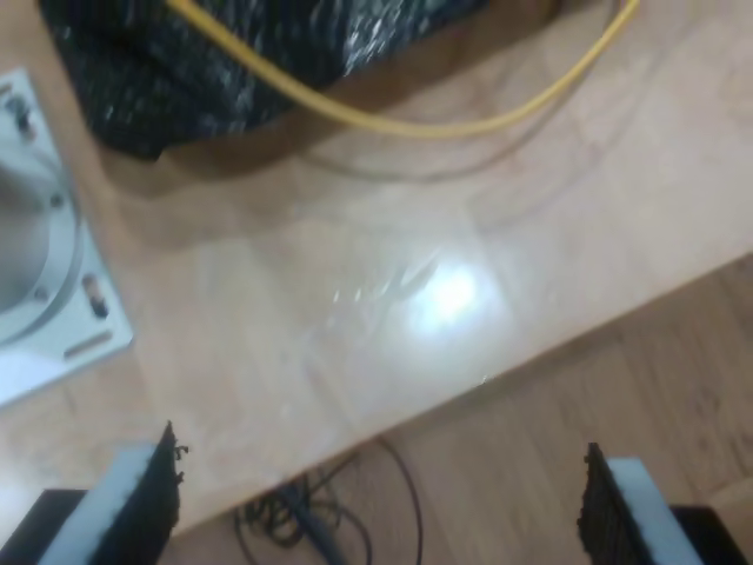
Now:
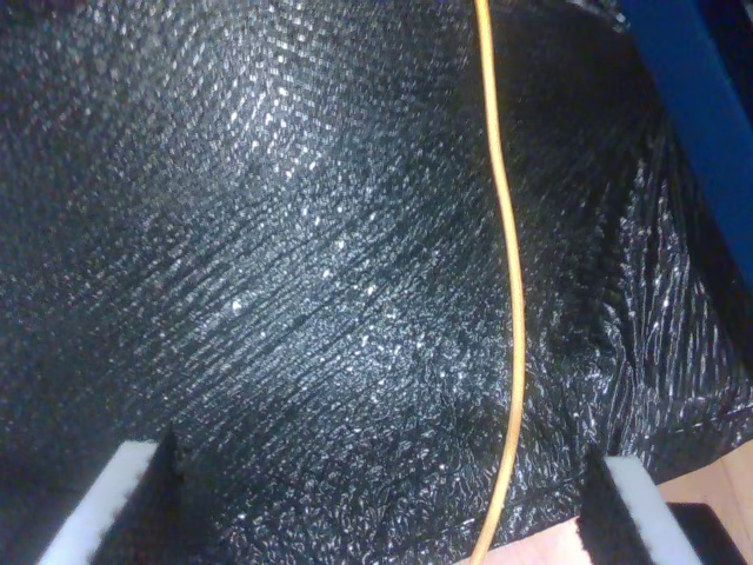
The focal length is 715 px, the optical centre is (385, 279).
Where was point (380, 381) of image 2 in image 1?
out of view
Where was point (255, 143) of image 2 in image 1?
out of view
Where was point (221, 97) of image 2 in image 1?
out of view
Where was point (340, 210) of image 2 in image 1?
out of view
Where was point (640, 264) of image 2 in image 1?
out of view
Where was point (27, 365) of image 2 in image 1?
out of view
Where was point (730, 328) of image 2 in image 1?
out of view
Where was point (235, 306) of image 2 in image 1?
out of view
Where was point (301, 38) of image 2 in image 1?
out of view
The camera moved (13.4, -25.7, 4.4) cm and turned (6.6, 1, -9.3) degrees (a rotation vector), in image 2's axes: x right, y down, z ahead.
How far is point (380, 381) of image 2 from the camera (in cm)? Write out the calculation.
Same point in image 1: out of view, so can't triangulate
Estimated depth ≈ 38.8 cm
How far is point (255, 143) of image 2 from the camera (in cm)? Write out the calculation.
Same point in image 1: out of view, so can't triangulate
Estimated depth ≈ 42.1 cm
